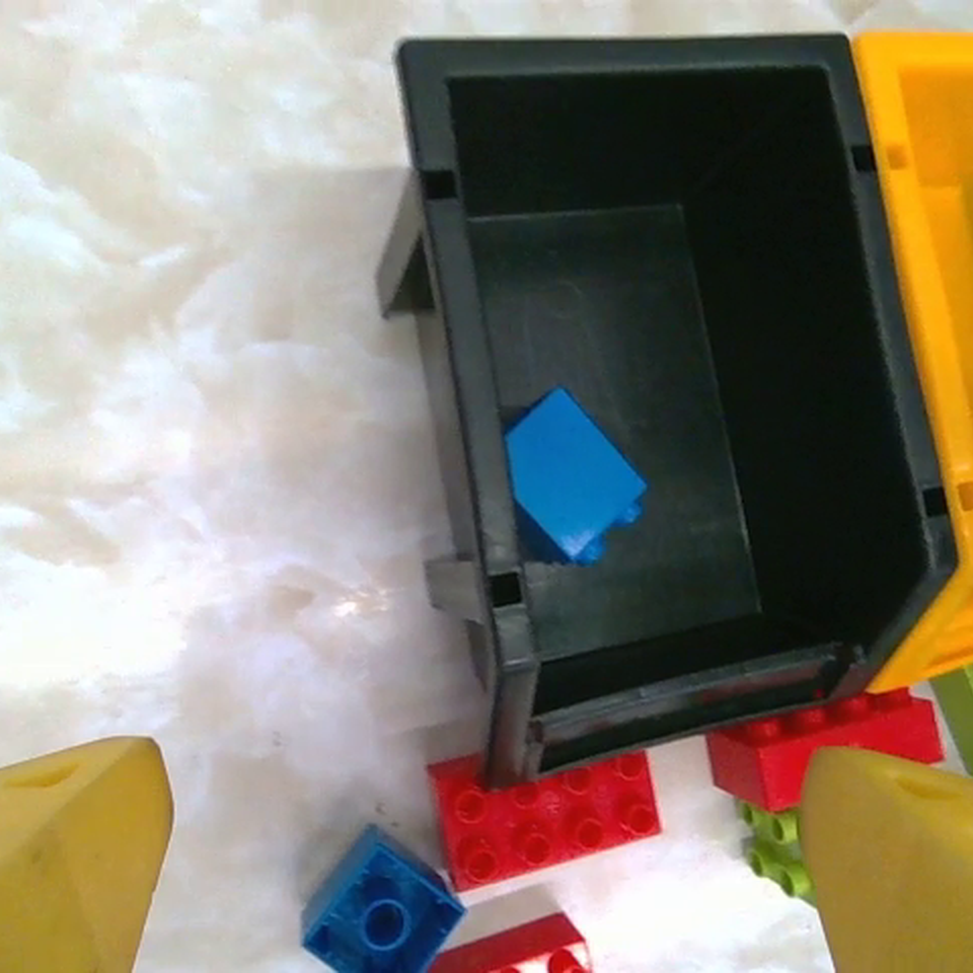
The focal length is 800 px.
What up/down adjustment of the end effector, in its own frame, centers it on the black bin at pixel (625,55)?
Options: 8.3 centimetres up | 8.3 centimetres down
8.3 centimetres up
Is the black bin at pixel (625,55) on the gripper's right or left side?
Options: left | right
right
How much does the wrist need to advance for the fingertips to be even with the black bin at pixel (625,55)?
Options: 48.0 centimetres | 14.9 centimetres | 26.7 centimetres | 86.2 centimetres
14.9 centimetres
